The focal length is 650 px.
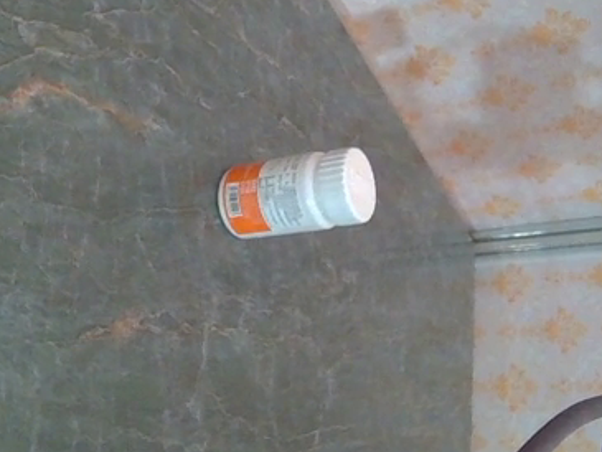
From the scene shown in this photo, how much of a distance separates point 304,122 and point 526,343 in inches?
20.33

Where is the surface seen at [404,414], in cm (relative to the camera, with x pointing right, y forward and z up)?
(9.2, 58.9, -16.7)

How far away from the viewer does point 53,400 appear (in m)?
0.262

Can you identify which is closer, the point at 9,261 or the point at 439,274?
the point at 9,261

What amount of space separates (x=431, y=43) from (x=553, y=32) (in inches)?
4.40

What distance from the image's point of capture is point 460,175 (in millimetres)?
819

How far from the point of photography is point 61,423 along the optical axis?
10.42 inches

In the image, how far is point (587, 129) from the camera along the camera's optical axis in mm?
714

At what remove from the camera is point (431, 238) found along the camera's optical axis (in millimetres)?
713

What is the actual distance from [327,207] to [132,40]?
0.133m

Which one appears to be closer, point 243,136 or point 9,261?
point 9,261

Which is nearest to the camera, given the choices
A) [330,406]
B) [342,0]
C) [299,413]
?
[299,413]

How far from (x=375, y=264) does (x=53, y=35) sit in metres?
0.357

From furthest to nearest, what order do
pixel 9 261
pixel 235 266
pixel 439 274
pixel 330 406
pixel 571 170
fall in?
pixel 571 170
pixel 439 274
pixel 330 406
pixel 235 266
pixel 9 261

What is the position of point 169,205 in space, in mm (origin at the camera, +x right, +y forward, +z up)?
(-69, 337, 11)

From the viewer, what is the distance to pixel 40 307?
0.261 metres

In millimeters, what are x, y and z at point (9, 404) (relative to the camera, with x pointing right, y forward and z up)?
(-111, 245, -68)

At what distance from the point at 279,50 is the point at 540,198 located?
0.505 m

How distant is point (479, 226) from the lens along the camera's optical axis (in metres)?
0.916

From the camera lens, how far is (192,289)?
13.65 inches

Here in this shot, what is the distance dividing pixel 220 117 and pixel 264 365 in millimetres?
153

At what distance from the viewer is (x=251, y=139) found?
0.415 m
